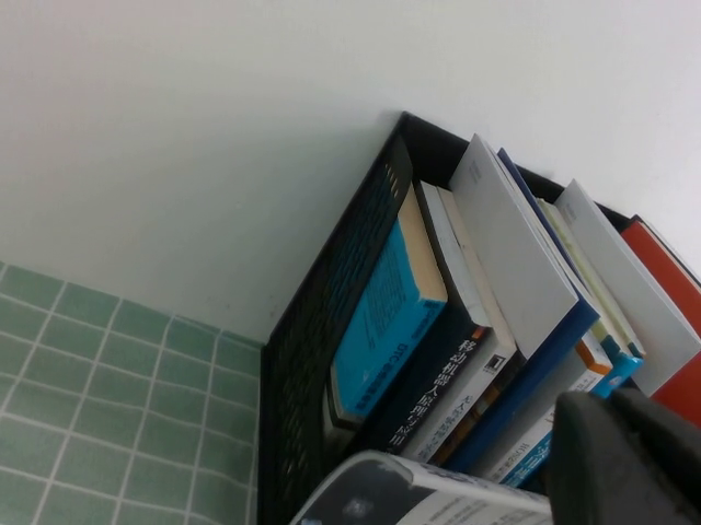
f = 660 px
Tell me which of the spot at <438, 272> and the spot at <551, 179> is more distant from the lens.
The spot at <551, 179>.

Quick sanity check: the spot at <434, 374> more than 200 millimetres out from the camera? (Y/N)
Y.

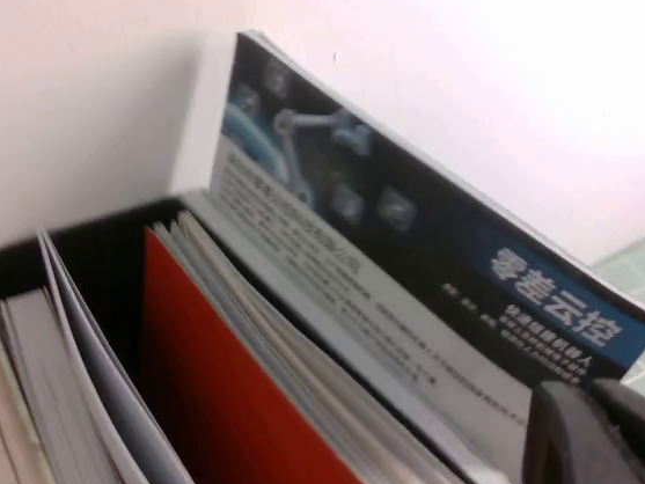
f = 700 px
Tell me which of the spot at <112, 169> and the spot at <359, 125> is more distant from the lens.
The spot at <112, 169>.

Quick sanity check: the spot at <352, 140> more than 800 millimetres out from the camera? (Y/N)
N.

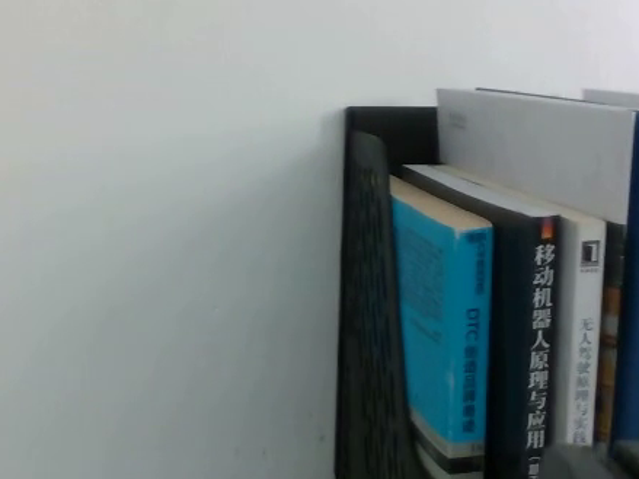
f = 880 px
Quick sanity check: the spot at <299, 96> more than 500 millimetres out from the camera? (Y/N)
Y.

